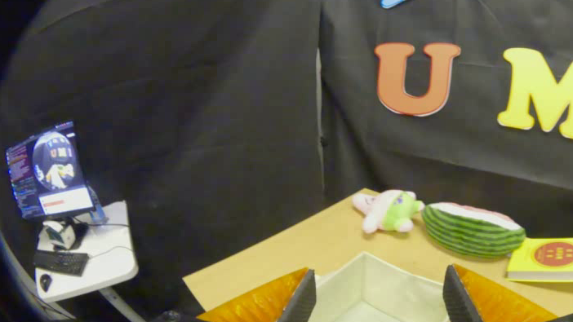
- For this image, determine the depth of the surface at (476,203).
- 694 millimeters
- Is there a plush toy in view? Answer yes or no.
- yes
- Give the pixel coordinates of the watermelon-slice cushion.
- (472,229)
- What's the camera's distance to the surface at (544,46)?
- 416 millimeters
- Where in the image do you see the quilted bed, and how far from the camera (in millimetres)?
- There isn't a quilted bed in this view.
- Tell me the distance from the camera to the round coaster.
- I can't tell, because I don't see any round coaster.
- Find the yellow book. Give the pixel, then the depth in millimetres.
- (559,258), 312 millimeters
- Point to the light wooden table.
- (333,242)
